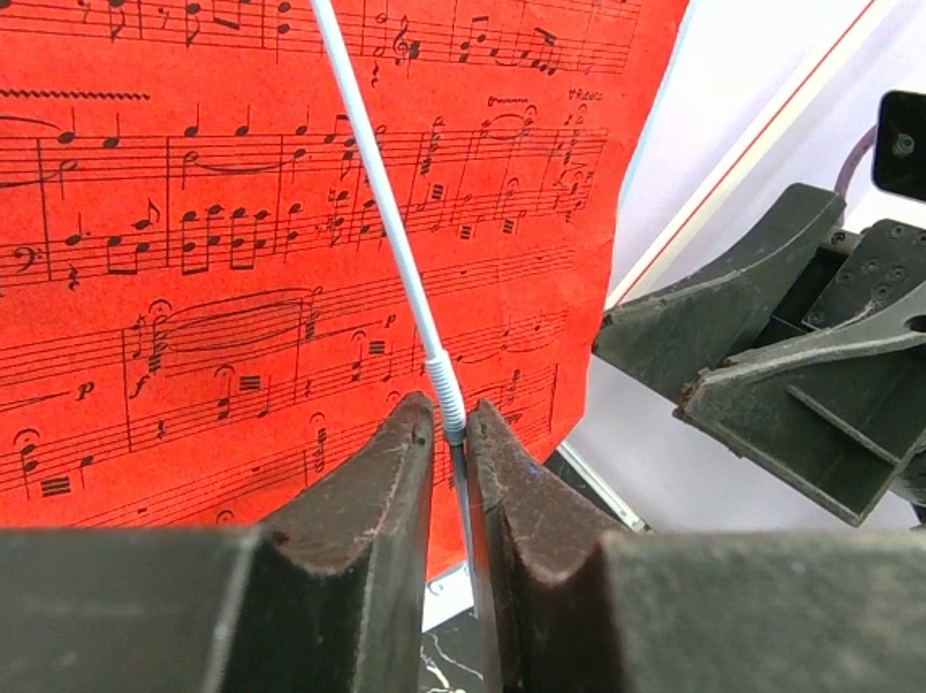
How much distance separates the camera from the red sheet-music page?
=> 11.9 centimeters
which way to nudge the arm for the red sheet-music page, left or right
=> Left
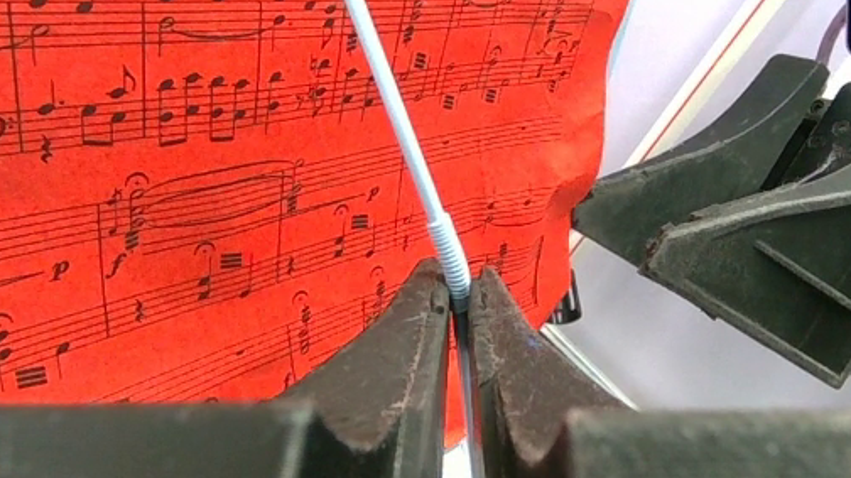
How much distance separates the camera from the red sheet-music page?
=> 11.5 centimeters
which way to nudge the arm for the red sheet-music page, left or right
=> Left
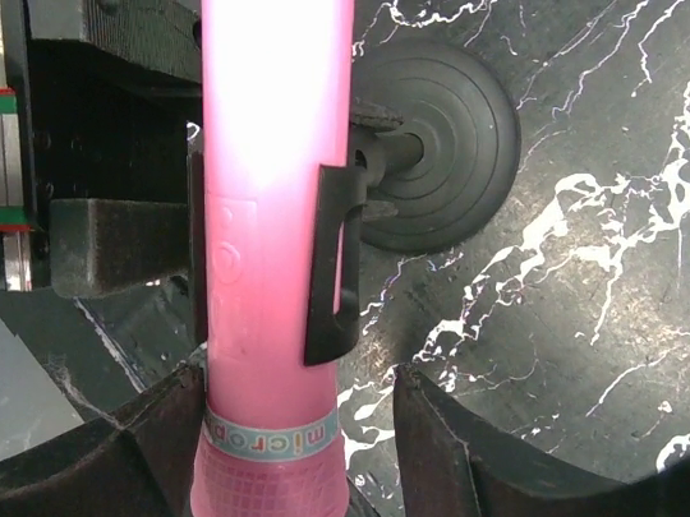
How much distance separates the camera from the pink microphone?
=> 13.4 centimeters
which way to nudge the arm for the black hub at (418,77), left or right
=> Right
